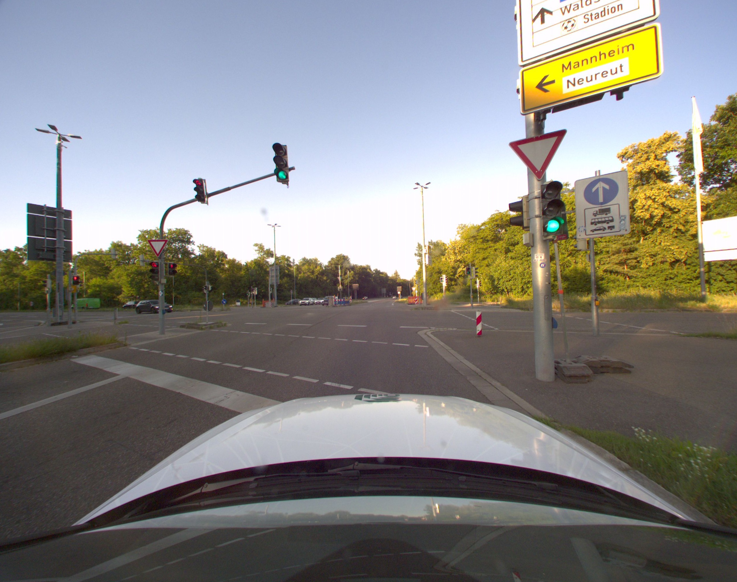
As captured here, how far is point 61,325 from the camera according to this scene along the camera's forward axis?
1929 centimetres

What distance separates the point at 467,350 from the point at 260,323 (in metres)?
11.9

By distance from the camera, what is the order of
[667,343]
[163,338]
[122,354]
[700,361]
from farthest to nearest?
[163,338], [122,354], [667,343], [700,361]

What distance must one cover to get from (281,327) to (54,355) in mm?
6960

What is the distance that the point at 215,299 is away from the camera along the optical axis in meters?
61.3

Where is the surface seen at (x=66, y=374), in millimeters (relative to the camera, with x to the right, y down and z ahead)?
(-6231, 1696, 5594)

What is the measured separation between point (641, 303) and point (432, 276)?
45606mm

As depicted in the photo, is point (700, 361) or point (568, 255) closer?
point (700, 361)

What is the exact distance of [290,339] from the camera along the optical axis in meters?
9.35

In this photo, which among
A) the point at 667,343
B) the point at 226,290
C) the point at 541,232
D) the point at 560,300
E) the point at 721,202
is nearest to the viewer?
the point at 541,232

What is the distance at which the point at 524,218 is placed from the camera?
4968 mm

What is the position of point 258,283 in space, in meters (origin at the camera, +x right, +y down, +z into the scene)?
(-27.95, -1.42, 67.01)

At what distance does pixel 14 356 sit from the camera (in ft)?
21.2

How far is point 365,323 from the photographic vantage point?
1331 centimetres

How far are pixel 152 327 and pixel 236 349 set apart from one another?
1083 cm

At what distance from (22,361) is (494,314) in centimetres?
1767

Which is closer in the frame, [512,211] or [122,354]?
[512,211]

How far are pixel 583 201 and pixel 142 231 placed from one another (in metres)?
82.8

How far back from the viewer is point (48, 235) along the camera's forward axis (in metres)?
20.8

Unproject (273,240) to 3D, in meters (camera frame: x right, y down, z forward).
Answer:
(-17.68, -8.53, 48.77)

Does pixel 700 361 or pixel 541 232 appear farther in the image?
pixel 700 361

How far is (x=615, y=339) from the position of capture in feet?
24.7

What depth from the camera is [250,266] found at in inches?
2930
